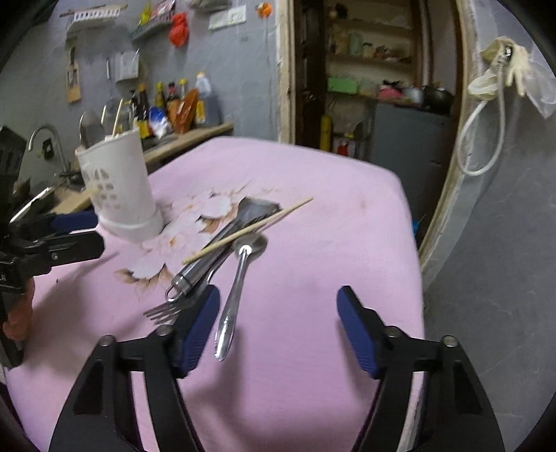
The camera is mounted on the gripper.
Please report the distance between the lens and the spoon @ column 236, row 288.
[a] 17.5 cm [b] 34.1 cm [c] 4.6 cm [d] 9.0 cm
[a] 17.5 cm
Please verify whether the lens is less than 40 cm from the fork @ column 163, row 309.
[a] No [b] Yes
[b] Yes
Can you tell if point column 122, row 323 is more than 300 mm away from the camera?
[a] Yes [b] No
[b] No
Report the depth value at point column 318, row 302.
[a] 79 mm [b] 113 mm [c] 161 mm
[c] 161 mm
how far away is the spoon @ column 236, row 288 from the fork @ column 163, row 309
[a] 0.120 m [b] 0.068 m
[b] 0.068 m
